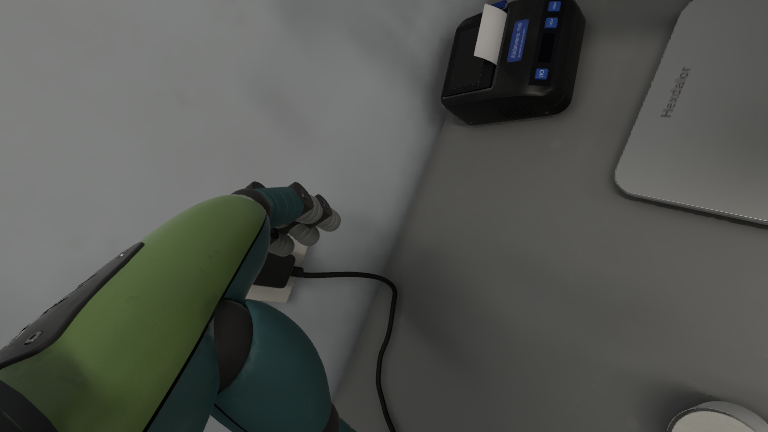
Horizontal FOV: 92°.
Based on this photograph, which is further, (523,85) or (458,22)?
(458,22)

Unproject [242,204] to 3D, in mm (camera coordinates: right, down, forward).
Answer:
(-47, -4, 124)

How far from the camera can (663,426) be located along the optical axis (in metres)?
0.26

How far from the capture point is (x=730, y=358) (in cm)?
24.5

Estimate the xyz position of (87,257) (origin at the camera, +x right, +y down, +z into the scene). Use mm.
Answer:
(-230, 32, 290)

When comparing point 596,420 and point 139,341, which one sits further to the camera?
point 596,420

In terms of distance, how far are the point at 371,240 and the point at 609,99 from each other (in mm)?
287

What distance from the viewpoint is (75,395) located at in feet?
0.20

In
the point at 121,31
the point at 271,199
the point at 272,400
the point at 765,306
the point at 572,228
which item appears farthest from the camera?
the point at 572,228

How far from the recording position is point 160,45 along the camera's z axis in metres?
0.28

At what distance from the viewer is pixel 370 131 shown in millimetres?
418

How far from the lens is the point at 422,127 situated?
463 mm

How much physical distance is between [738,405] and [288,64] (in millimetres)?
418

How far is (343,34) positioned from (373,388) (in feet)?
1.31

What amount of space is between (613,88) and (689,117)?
0.08m

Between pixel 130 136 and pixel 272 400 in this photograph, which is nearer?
pixel 272 400

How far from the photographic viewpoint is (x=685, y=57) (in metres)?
0.29

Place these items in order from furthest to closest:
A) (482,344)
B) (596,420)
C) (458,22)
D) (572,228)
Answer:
(458,22) → (482,344) → (572,228) → (596,420)

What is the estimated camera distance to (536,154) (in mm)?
378

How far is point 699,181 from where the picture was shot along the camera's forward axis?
0.26m

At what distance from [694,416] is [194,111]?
1.298 feet

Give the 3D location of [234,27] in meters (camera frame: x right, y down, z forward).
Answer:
(-0.123, -0.155, 0.308)

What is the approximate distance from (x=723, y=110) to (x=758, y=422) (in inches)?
7.90
